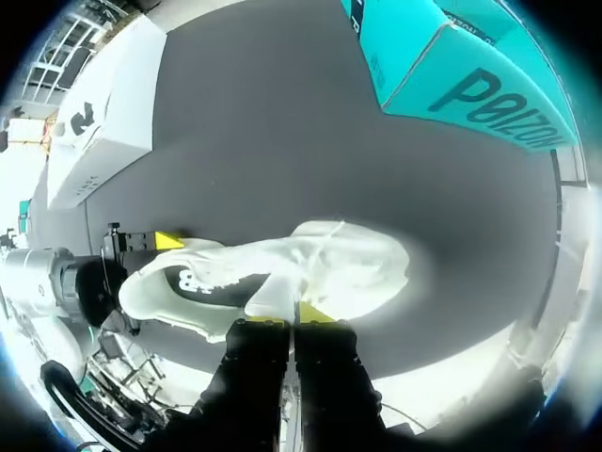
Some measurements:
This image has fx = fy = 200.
> Out of the point at (183,322) and the point at (430,220), which one is the farther away?
(A) the point at (183,322)
(B) the point at (430,220)
B
> Would you say the point at (431,217) lies more than 45cm from where the camera is?
(A) Yes
(B) No
B
> Estimate, in the real 3D scene, the distance from the point at (350,224) to the point at (431,217).
(A) 19cm
(B) 6cm
(C) 11cm
(D) 33cm
C
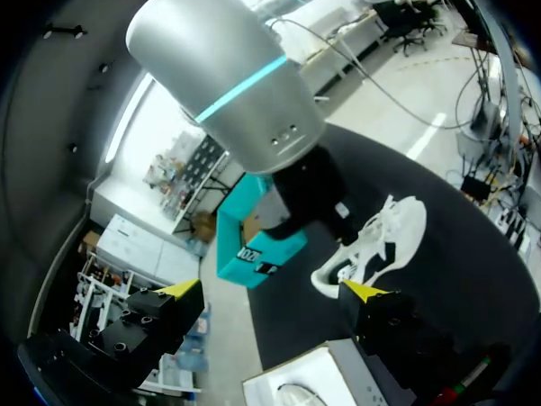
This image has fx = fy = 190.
> Out of the point at (203,141) and the shoe at (381,242), which one is the farther away?
(A) the shoe at (381,242)
(B) the point at (203,141)
B
> Would you say the point at (229,269) lies more than 100cm from where the camera is?
(A) No
(B) Yes
A
> Estimate, in the real 3D scene, the distance from the shoe at (381,242) to the point at (203,141).
(A) 278cm
(B) 166cm
(C) 99cm
A
